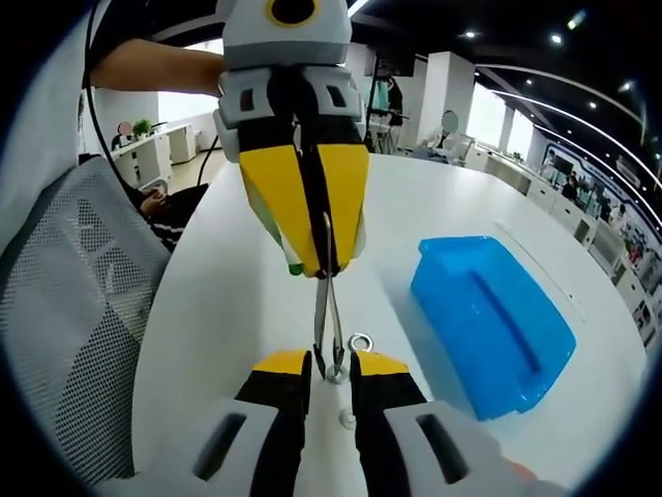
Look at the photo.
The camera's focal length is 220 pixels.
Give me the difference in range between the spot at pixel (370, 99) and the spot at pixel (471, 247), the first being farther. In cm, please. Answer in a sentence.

Depth-wise, the spot at pixel (370, 99) exceeds the spot at pixel (471, 247) by 124.9 centimetres.

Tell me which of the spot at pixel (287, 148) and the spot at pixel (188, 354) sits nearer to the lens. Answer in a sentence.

Between the spot at pixel (287, 148) and the spot at pixel (188, 354), the lens is nearest to the spot at pixel (287, 148).

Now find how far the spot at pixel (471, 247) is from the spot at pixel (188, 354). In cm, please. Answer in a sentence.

The spot at pixel (188, 354) and the spot at pixel (471, 247) are 28.8 centimetres apart.

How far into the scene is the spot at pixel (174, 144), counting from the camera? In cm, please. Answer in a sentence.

The distance between the lens and the spot at pixel (174, 144) is 274.1 centimetres.

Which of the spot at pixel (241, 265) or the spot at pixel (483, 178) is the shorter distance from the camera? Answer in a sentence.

Between the spot at pixel (241, 265) and the spot at pixel (483, 178), the one more in the foreground is the spot at pixel (241, 265).

